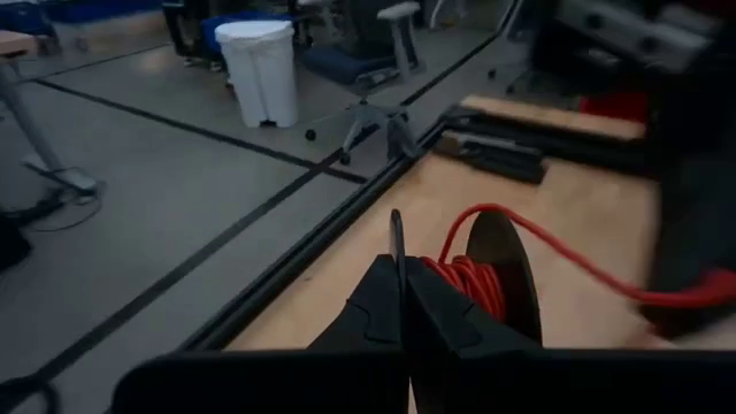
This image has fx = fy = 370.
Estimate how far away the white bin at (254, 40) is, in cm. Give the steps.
Real size: about 39.0 cm
Edges: (230, 76), (293, 72)
Size in the image = sqrt((293 - 230)^2 + (76 - 72)^2) = 63 px
Distance = focal length * real size / size in the image = 370 * 39.0 / 63 = 229.0 cm
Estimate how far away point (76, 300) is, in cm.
137.6
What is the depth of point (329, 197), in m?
1.811
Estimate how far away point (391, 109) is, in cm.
239.3
